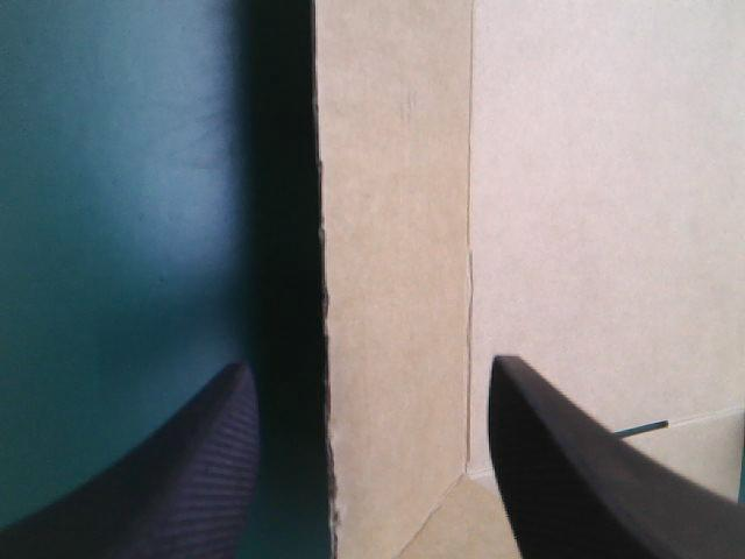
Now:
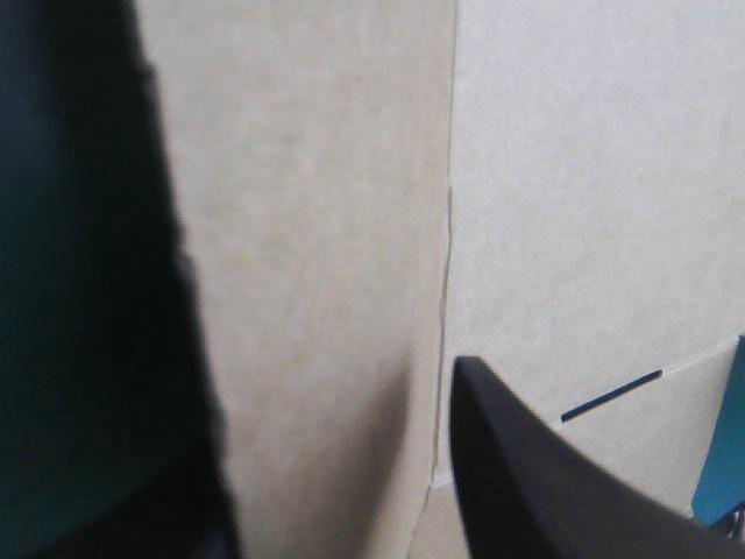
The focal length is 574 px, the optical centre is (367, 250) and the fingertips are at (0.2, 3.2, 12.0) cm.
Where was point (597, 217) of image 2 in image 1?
[587, 284]
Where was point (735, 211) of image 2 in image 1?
[717, 292]
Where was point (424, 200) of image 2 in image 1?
[448, 250]
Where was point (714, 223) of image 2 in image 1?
[698, 300]
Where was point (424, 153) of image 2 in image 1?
[447, 223]
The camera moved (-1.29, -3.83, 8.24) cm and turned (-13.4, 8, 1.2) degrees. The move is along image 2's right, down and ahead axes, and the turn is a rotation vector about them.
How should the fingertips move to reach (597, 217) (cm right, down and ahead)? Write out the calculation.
In image 1: (587, 284)
Lens distortion: small
Without the rotation = (587, 284) rotated by (13.4, -8, -1.2) degrees = (501, 146)
Shift in x = 501 - 597 = -96 px
Pixels from centre = 501 - 367 = 134 px
Depth = (focal length × move right - pixels from centre × move ahead) / shift = (574 × (-1.29) - 134 × 8.24) / (-96) = (-740.46 - 1104.16) / (-96) = -1844.62 / (-96) = 19.2 cm
Right of the camera = (x - centre x) × depth / focal length = (597 - 367) × 19.2 / 574 = 7.7 cm
Down from the camera = (y - centre y) × depth / focal length = (217 - 250) × 19.2 / 574 = -1.1 cm
From the fingertips = (right, down, depth) - fingertips = (7.7, -1.1, 19.2) - (0.2, 3.2, 12.0) = (7.5, -4.3, 7.2) cm
Between the fingers? no
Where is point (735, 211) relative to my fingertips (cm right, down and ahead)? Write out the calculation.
In image 1: (717, 292)
Lens distortion: small
Without the rotation = (717, 292) rotated by (13.4, -8, -1.2) degrees = (617, 152)
Shift in x = 617 - 735 = -118 px
Pixels from centre = 617 - 367 = 250 px
Depth = (focal length × move right - pixels from centre × move ahead) / shift = (574 × (-1.29) - 250 × 8.24) / (-118) = (-740.46 - 2060) / (-118) = -2800.46 / (-118) = 23.7 cm
Right of the camera ≈ 15.0 cm
Down from the camera ≈ -1.6 cm
From the fingertips = (right, down, depth) - fingertips = (15.0, -1.6, 23.7) - (0.2, 3.2, 12.0) = (14.8, -4.8, 11.7) cm
Between the fingers? no
